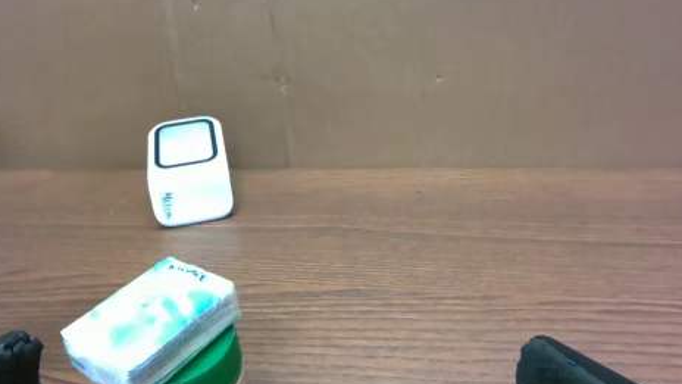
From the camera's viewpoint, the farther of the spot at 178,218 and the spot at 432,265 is the spot at 178,218.
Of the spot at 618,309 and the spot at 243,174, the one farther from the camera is the spot at 243,174.
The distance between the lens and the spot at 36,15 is 24 inches.
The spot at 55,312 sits 16 inches from the camera.
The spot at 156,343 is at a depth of 8 inches.
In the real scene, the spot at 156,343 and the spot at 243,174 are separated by 18 inches, point to point.
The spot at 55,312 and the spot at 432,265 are 13 inches apart.
